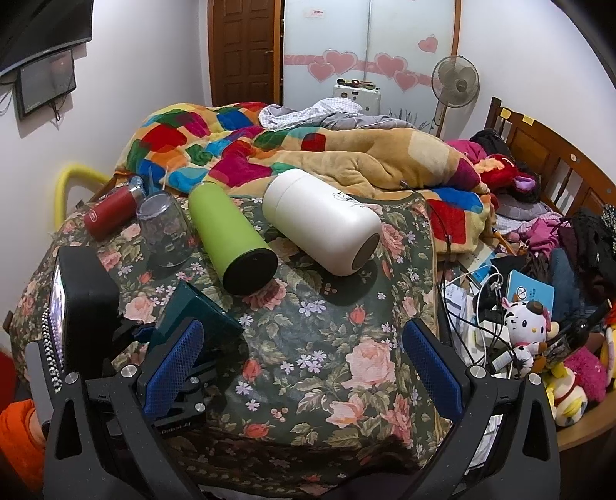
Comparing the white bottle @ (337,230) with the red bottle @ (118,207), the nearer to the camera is the white bottle.
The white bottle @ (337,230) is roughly 7.7cm across.
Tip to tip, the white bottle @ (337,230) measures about 14.3cm.
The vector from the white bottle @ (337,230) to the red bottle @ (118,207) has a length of 36.8cm.
